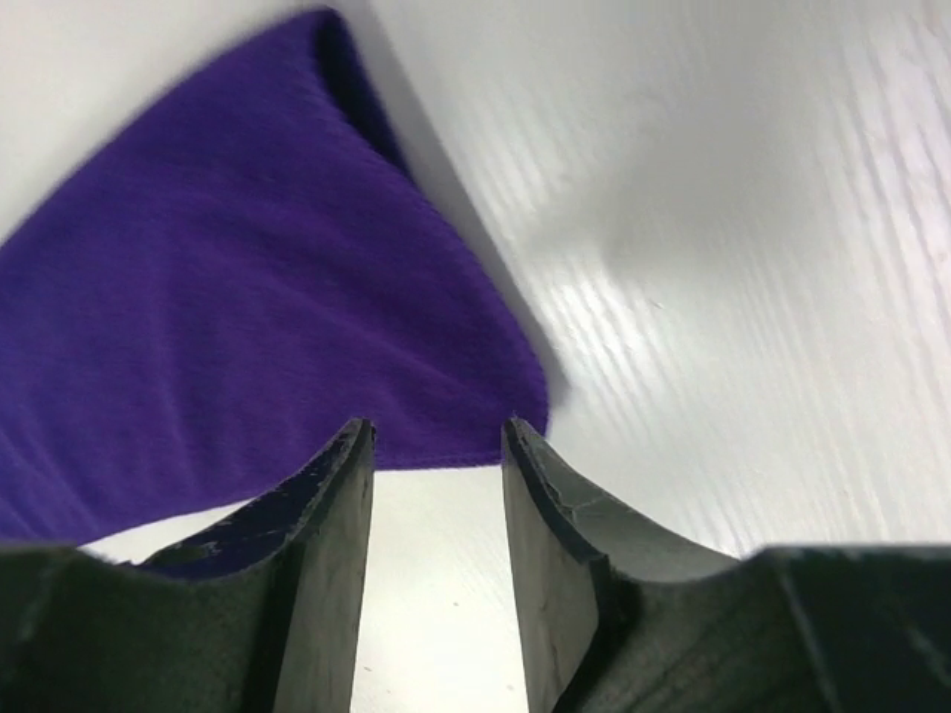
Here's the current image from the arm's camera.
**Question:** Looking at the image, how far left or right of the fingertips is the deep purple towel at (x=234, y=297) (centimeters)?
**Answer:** left 7.4 cm

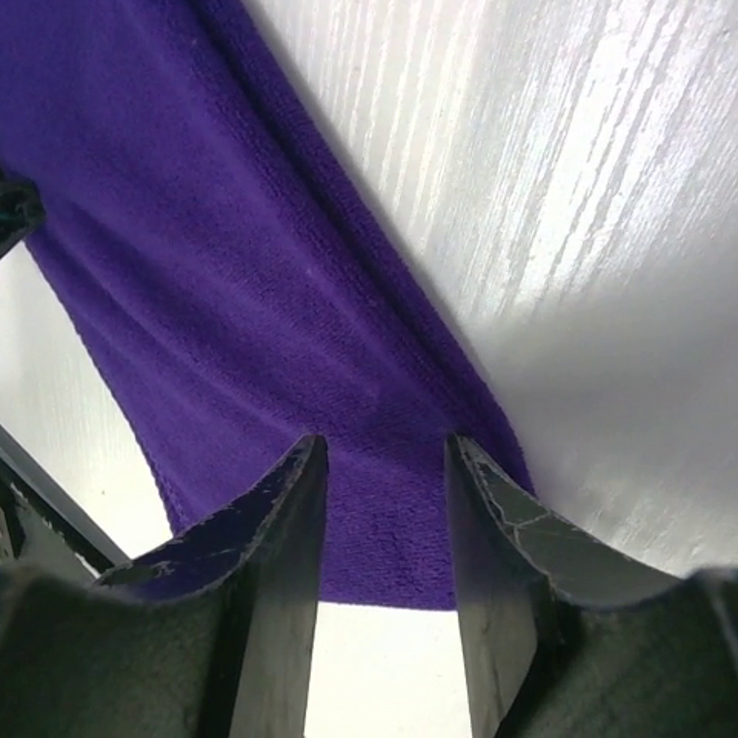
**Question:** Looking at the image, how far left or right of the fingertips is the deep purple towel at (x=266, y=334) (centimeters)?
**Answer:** left 3.2 cm

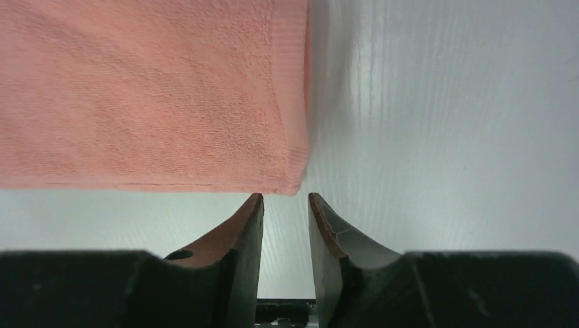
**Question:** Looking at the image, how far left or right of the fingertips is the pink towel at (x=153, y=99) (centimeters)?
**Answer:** left 7.6 cm

